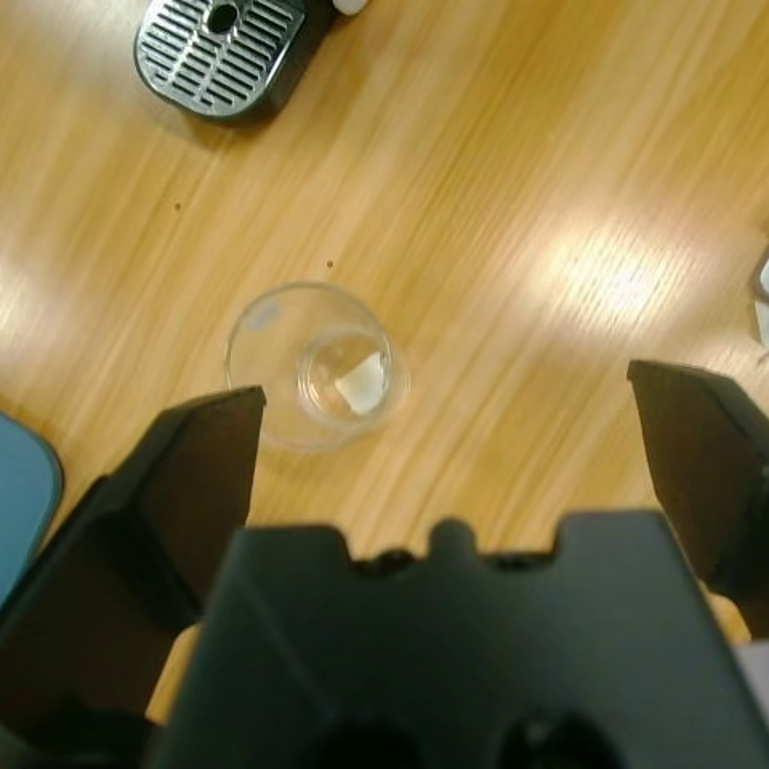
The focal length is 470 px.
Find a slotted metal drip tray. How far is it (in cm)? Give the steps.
Location: (207, 55)
Endpoints: (136, 59), (282, 59)
Span in pixels = 282 - 136 = 146 px
Physical span ≈ 8.2 cm
Depth = focal length × physical span / span in pixels = 470 × 8.2 / 146 = 26.4 cm
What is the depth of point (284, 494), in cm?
28.6
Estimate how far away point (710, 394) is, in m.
0.089
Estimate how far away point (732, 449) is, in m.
0.081
